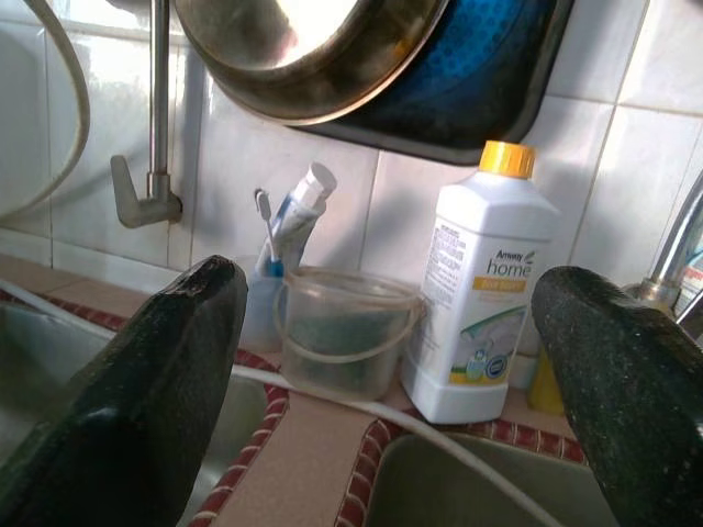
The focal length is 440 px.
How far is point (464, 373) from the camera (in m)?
0.351
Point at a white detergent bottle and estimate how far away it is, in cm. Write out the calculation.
Location: (483, 295)
Opposite edges: (454, 423), (512, 145)
Span in the image = sqrt((512 - 454)^2 + (423 - 145)^2) = 284 px
Actual span: about 22.7 cm
Distance = focal length * actual span / span in the image = 440 * 22.7 / 284 = 35.2 cm
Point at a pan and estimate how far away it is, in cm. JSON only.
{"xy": [320, 55], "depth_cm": 33.2}
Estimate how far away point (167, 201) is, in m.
0.462
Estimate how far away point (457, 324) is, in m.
0.340
